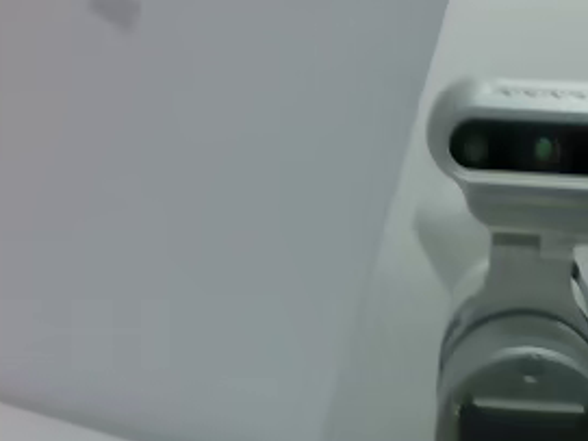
The camera's distance to point (70, 16) comes out to 87.5 centimeters.
Point (87, 346) and point (491, 437) sit about 52.1 centimeters from each other.
The depth of point (87, 346) is 88.8 centimeters.
The distance separating point (261, 133) and point (408, 105) is roughly 9.7 centimeters.
The picture puts point (311, 44) at a depth of 86.2 centimeters.
From the viewpoint of this photo, point (261, 133) is 86.9 centimeters away.
Looking through the camera, point (491, 437) is about 40.7 centimeters away.
Point (64, 66) sits 87.8 centimeters from the camera.
